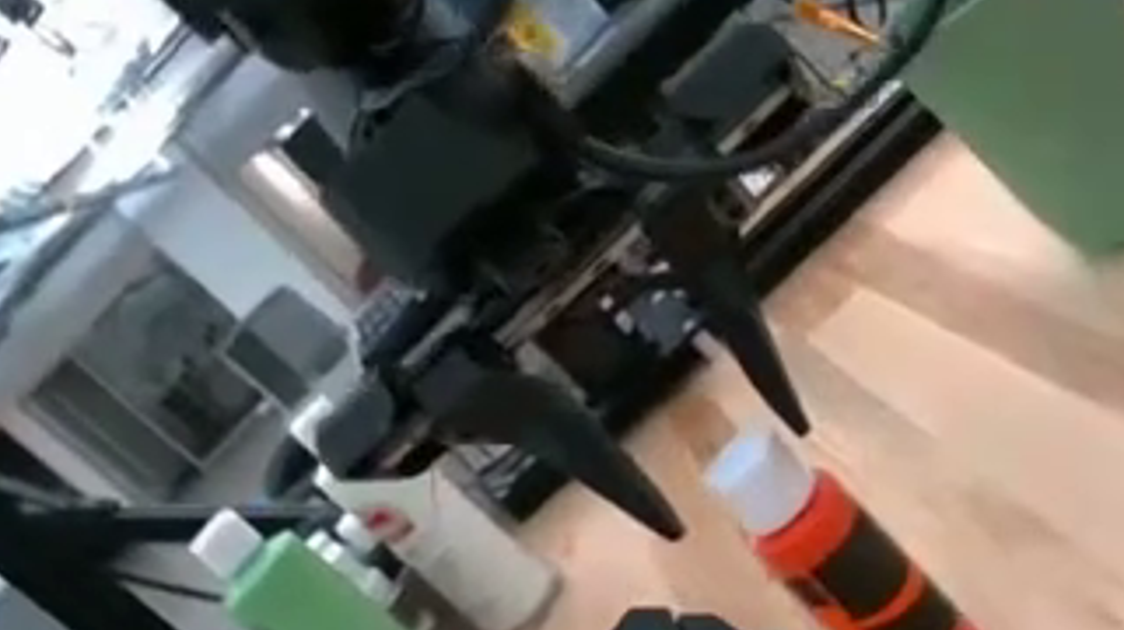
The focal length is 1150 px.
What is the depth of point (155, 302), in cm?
481.9
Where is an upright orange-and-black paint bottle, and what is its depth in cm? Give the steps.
Position in the image: (845, 582)
Edges: (803, 602), (880, 525)
Size in pixels = √((880 − 803)² + (602 − 525)²) = 109 px
True size ≈ 3.2 cm
Distance from the camera = focal length × true size ÷ size in pixels = 1150 × 3.2 ÷ 109 = 33.8 cm
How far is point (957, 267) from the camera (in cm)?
56.3
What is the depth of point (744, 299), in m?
0.327
